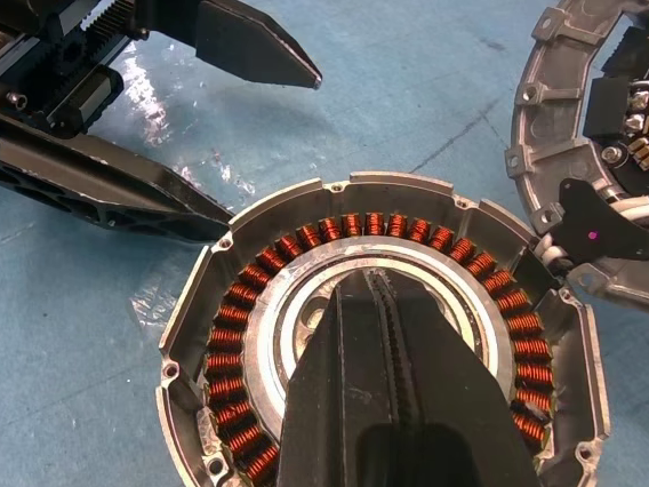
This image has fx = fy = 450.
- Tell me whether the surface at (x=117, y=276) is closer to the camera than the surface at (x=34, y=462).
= nope
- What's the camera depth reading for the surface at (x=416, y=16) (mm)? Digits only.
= 235
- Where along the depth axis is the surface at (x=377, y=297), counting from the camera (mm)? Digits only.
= 83
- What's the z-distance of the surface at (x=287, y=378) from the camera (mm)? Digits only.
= 104
